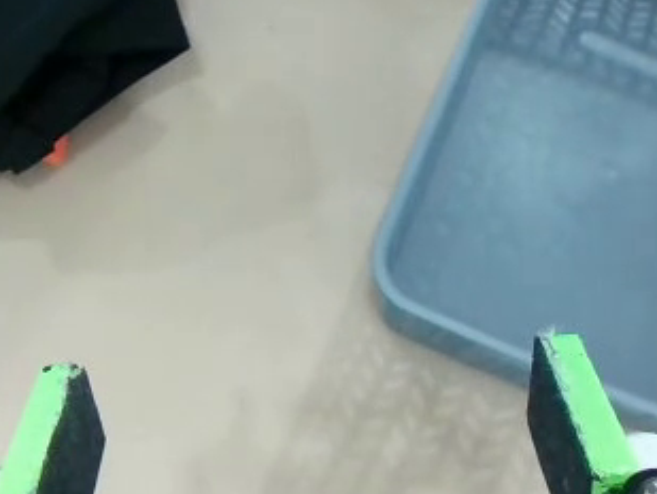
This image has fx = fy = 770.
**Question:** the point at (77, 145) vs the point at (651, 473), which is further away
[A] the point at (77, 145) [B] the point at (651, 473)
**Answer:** A

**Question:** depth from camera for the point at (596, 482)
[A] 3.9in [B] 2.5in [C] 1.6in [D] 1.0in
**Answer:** A

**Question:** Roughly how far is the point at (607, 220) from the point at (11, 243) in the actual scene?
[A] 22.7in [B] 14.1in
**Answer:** B

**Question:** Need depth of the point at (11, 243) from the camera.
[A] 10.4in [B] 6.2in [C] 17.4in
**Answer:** C

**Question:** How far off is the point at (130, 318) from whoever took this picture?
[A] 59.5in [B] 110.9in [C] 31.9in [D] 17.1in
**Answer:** D

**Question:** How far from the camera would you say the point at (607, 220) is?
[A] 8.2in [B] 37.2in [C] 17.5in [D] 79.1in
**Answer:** C

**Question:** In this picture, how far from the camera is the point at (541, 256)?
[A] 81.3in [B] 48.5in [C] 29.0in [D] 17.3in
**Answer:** D

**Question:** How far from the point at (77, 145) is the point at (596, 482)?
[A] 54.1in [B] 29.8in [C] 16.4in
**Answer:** C

